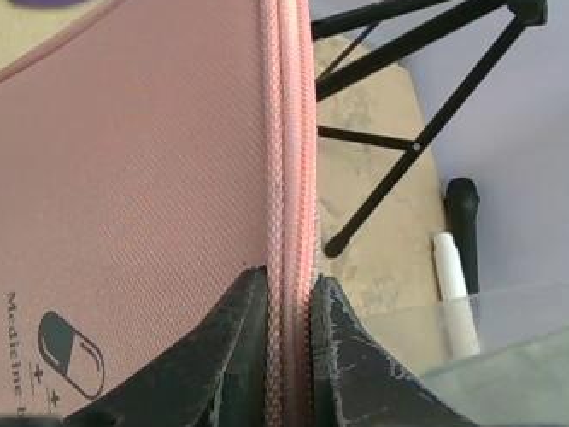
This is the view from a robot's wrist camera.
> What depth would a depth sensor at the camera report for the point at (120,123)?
19.3 cm
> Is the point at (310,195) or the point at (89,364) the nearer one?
the point at (310,195)
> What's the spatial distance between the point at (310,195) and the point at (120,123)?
7.6 cm
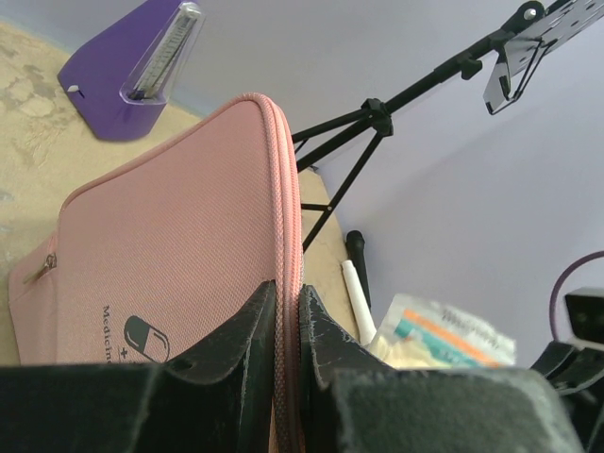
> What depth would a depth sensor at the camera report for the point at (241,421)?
6.7 cm
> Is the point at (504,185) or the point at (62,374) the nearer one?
the point at (62,374)
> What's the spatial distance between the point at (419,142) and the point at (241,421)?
93.5 cm
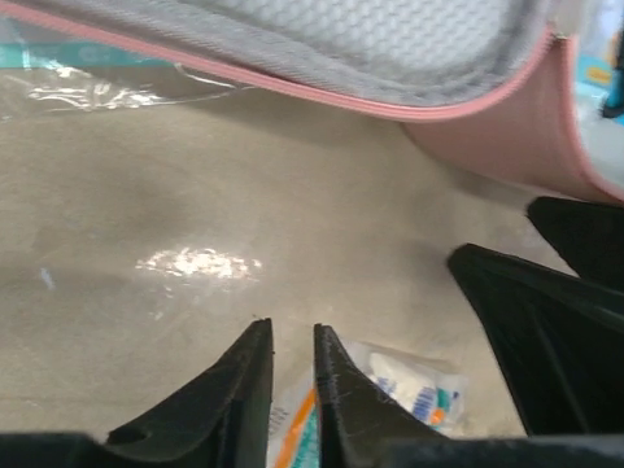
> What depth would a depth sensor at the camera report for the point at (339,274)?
22.9 cm
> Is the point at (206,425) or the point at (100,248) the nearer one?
the point at (206,425)
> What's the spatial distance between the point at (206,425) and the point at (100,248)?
11.3 cm
